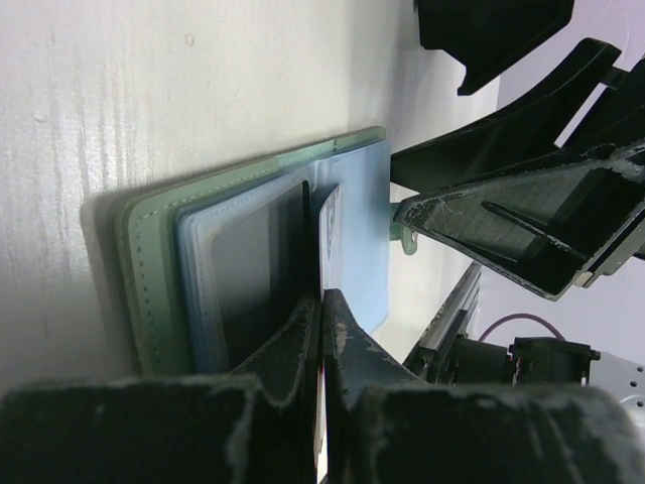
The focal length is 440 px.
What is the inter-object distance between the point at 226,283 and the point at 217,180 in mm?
29

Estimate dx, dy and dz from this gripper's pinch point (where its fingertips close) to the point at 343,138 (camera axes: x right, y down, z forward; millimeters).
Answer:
(8, -60, 25)

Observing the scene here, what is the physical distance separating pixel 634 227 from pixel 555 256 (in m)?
0.032

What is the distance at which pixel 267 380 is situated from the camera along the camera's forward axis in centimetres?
7.5

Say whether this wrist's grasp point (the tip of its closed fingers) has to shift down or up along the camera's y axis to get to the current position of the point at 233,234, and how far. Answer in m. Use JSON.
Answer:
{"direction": "up", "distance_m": 0.021}

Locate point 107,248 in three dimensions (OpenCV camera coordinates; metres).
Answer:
(-0.043, 0.001, 0.087)

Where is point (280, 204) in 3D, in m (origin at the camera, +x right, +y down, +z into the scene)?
(-0.014, -0.012, 0.141)

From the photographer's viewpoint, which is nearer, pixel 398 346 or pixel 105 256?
pixel 105 256

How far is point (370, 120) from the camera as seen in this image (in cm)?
20.4

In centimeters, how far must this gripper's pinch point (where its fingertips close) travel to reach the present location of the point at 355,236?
5.1

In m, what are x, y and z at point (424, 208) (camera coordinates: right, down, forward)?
(0.044, -0.014, 0.185)

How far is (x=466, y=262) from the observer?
1.933 feet

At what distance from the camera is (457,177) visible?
226mm

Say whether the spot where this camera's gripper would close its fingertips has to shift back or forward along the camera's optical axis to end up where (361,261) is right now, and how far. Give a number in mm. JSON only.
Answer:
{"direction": "forward", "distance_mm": 51}

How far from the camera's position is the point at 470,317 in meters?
0.660

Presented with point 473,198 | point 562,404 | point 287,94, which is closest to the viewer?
point 562,404

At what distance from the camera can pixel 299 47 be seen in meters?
0.141

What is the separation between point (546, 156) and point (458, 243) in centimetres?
5.0

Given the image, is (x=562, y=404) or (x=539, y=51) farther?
(x=539, y=51)

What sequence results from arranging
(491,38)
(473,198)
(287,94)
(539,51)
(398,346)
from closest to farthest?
1. (287,94)
2. (473,198)
3. (491,38)
4. (398,346)
5. (539,51)

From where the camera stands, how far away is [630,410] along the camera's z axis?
39.9cm

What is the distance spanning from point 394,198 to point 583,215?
0.096 metres

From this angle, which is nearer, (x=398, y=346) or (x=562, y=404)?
(x=562, y=404)

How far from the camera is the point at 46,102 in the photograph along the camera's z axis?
0.073 meters

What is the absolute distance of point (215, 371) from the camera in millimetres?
121

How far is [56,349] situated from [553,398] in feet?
0.271

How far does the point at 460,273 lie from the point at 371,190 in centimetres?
38.8
